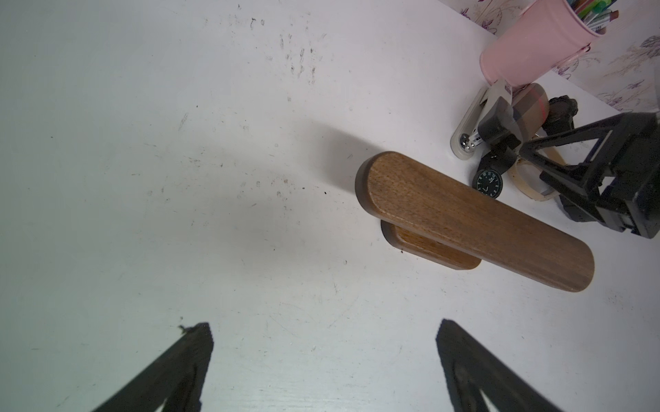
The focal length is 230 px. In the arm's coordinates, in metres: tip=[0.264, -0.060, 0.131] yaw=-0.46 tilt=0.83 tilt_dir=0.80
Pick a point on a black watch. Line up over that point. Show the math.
Black watch: pixel (488, 182)
Spot straight below the gripper: (283, 307)
Gap right in the image ≈ 0.264 m
Gap up in the image ≈ 0.138 m
Image right, in the arm's axes = (cos(yaw), sin(yaw)) = (cos(-0.46), sin(-0.46)) = (0.896, -0.444)
Image up, in the arm's axes = (-sin(yaw), cos(yaw)) = (0.444, 0.896)
Move = gap right · image right + gap up · image up = 0.264 · (0.896, -0.444) + 0.138 · (0.444, 0.896) = (0.298, 0.006) m
New position = tip + move = (0.264, -0.060) + (0.298, 0.006) = (0.562, -0.054) m
Length of the move = √(0.298² + 0.006²) = 0.298 m
Lined up to begin with (within 0.02 m)? 0.298 ≥ 0.02, so no
